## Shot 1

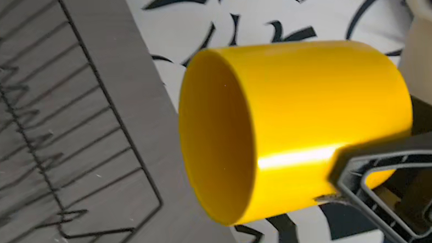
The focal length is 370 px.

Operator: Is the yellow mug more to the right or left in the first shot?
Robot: right
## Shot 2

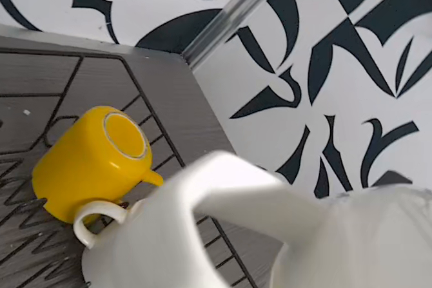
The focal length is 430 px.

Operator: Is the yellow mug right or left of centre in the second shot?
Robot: left
